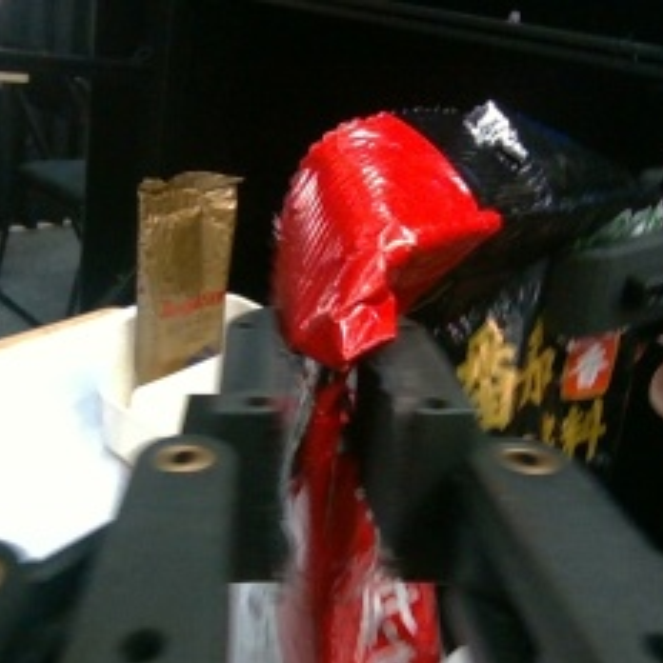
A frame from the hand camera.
Figure out the length of the packet at pixel (x=187, y=204). Answer: 0.140 meters.
Find the depth of the packet at pixel (x=187, y=204). Answer: 0.419 meters.
